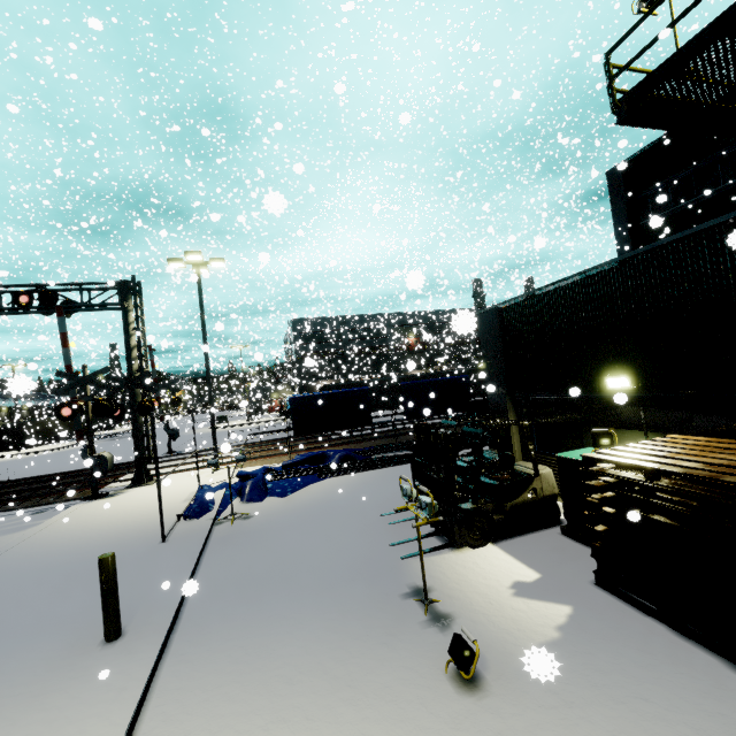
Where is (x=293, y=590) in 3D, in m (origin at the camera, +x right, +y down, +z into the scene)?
(-1.26, 3.78, 6.26)

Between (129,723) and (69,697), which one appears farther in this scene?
(69,697)

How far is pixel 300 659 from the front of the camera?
182 inches

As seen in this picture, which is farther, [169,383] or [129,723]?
[169,383]

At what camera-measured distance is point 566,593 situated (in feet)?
17.4

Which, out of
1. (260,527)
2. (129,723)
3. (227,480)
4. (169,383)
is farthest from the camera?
(169,383)

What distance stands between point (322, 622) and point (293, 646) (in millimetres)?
542

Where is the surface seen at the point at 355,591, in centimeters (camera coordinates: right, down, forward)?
(-20, 364, 599)

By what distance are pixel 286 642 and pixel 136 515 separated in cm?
870

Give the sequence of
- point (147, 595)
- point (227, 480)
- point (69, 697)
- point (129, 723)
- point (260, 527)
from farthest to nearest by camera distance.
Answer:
1. point (227, 480)
2. point (260, 527)
3. point (147, 595)
4. point (69, 697)
5. point (129, 723)

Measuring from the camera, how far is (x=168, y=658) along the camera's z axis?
4.92 meters

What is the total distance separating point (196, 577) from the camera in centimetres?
710

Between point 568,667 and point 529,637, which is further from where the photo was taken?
point 529,637

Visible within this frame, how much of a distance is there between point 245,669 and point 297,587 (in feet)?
5.98

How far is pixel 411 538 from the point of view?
24.9 feet

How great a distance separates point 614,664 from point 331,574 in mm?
4280

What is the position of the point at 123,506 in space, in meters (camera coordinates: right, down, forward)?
(-8.28, 4.70, 12.47)

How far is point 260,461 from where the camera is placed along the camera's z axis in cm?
1833

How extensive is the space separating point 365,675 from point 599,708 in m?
2.38

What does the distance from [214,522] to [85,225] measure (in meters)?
9.54

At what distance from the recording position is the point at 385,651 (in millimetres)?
4590

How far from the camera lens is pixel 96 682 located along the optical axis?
14.5ft

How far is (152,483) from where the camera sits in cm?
1549
